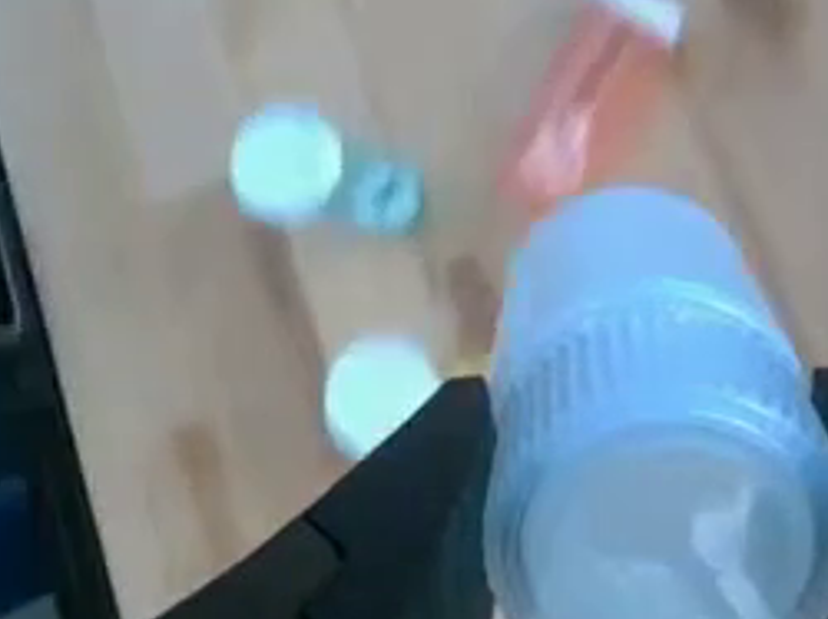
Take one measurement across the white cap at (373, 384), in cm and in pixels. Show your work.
Real size ~ 2.8 cm
Endpoints: (327, 426), (419, 345)
Apparent size = sqrt((419 - 327)**2 + (426 - 345)**2) = 123 px
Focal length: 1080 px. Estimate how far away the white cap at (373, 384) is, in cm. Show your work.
Distance from the camera = focal length * real size / apparent size = 1080 * 2.8 / 123 = 24.6 cm
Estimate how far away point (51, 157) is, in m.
0.354
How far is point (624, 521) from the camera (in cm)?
8.6
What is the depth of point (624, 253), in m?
0.116
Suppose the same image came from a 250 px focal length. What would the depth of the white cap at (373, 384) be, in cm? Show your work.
Distance from the camera = focal length * real size / apparent size = 250 * 2.8 / 123 = 5.7 cm
